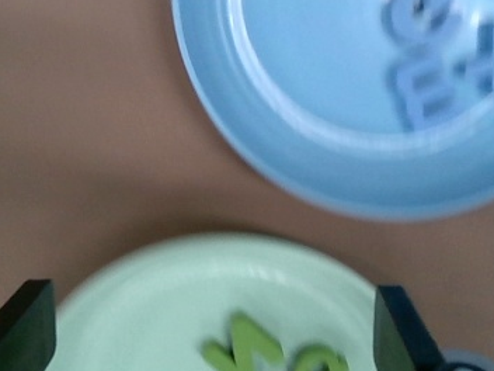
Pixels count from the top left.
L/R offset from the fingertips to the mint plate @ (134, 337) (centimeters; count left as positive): 4.7
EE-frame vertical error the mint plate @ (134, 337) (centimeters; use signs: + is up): -6.0
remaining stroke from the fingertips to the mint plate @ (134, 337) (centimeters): 9.6
